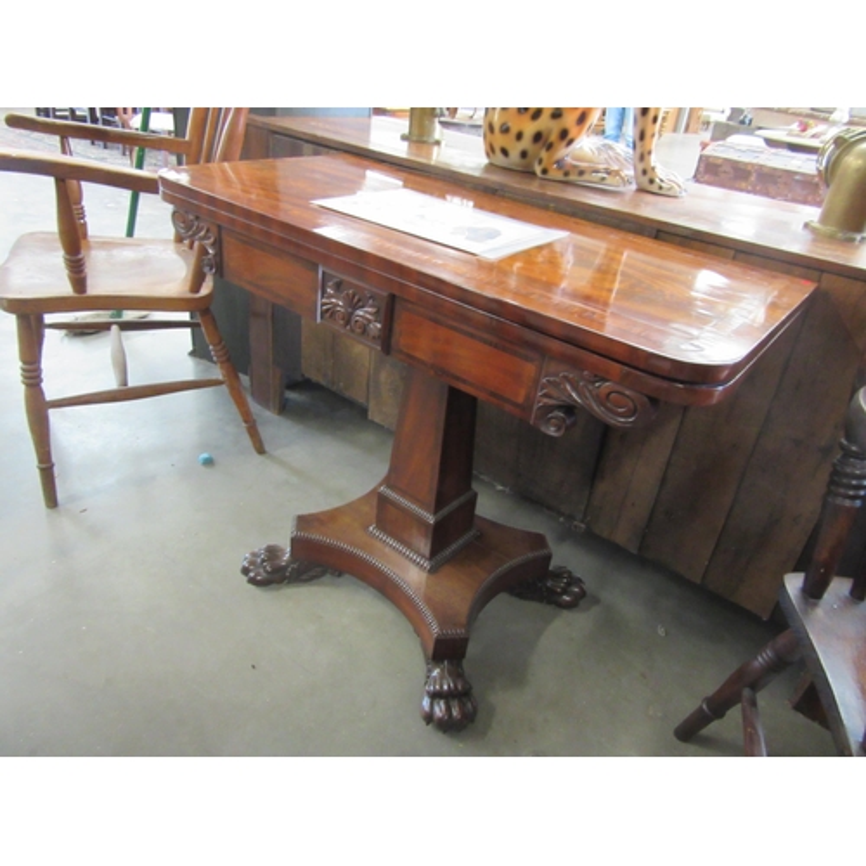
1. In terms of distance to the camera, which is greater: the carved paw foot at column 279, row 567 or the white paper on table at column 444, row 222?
The carved paw foot is farther.
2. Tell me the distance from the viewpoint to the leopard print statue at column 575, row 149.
148.2 cm from the camera.
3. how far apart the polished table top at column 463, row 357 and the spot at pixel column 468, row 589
Somewhere around 48.6 cm.
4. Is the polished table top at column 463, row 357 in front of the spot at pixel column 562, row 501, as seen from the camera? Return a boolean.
True
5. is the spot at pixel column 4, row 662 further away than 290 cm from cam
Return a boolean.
False
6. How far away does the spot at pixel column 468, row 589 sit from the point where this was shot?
About 138.6 cm from the camera.
